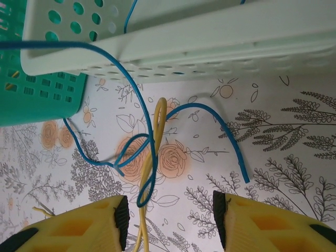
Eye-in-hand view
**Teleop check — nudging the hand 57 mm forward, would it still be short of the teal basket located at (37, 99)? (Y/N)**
Y.

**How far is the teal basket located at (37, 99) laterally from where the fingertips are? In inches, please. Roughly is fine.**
5 in left.

